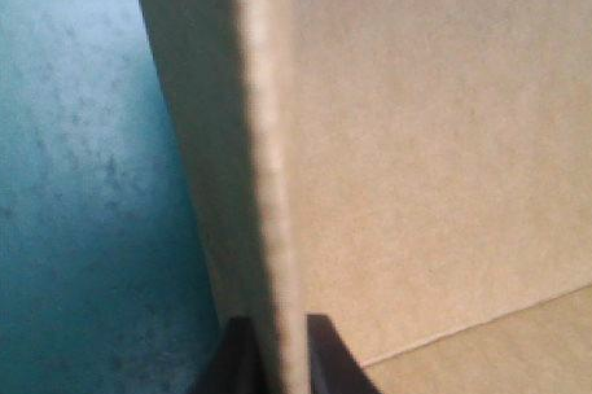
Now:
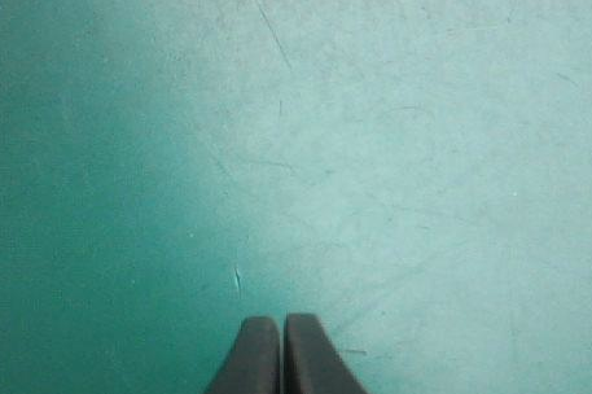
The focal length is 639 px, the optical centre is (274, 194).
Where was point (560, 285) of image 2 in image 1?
out of view
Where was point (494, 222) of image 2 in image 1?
out of view
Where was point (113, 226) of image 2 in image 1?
out of view
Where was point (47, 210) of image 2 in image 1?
out of view
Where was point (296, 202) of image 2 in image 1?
out of view
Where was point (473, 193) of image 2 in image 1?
out of view
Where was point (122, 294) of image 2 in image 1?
out of view
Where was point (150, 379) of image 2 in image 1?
out of view
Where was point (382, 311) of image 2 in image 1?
out of view
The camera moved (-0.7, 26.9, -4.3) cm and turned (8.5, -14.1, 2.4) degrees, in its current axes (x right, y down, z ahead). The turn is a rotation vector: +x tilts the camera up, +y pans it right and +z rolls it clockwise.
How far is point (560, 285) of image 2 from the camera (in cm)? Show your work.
Same point in image 1: out of view, so can't triangulate
Estimated depth ≈ 23.6 cm
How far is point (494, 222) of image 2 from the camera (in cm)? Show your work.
Same point in image 1: out of view, so can't triangulate
Estimated depth ≈ 24.1 cm
